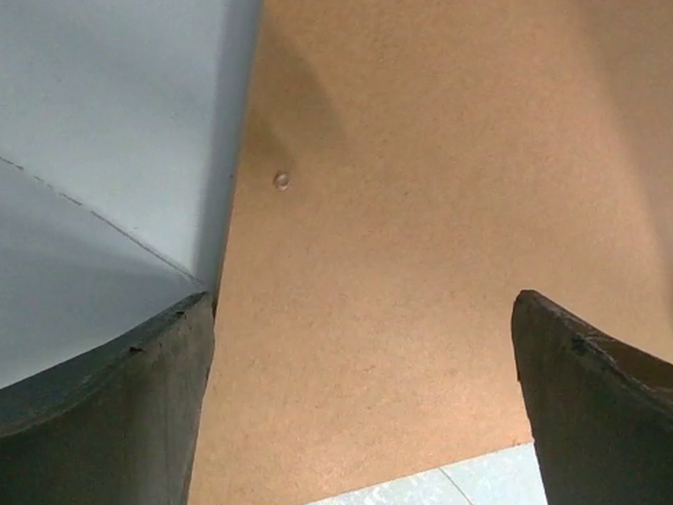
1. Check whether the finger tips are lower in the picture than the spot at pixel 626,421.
no
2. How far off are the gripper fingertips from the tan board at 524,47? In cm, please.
10.9
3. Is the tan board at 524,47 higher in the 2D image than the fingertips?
yes
